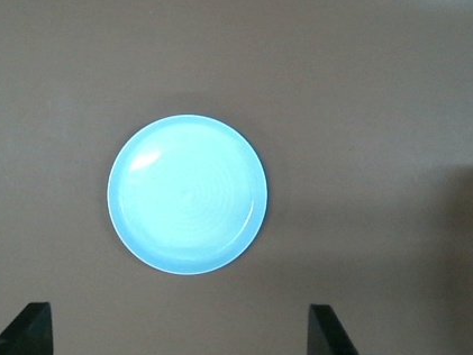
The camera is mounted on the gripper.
Straight-line distance, gripper fingertips to the blue plate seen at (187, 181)? 35.9 centimeters
